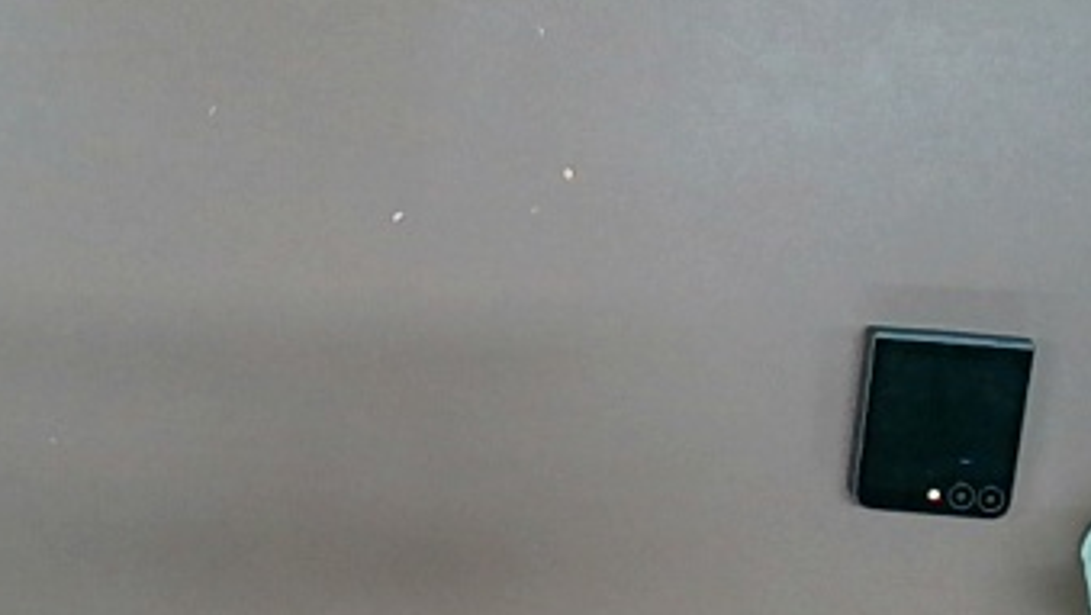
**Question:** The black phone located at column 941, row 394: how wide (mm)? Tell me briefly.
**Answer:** Somewhere near 71 millimetres.

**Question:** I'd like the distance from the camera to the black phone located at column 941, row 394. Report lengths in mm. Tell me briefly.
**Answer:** Depth: 564 millimetres.

